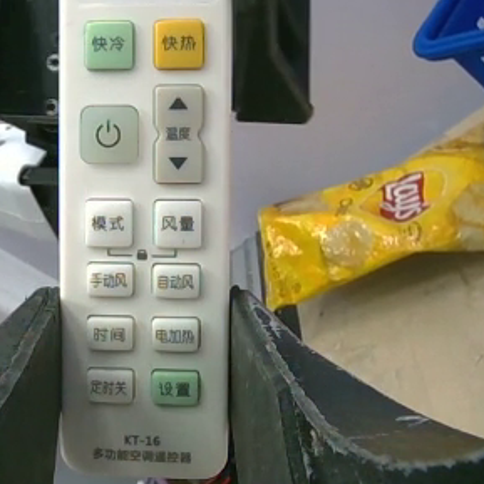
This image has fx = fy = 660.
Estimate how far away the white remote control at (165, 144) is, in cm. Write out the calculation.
Actual size ~ 3.4 cm
Edges: (61, 144), (230, 144)
Size in pixels = 230 - 61 = 169 px
Distance from the camera = focal length * actual size / size in pixels = 660 * 3.4 / 169 = 13.3 cm
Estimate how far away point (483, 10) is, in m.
0.42
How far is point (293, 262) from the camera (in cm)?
61.1
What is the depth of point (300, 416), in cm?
7.7
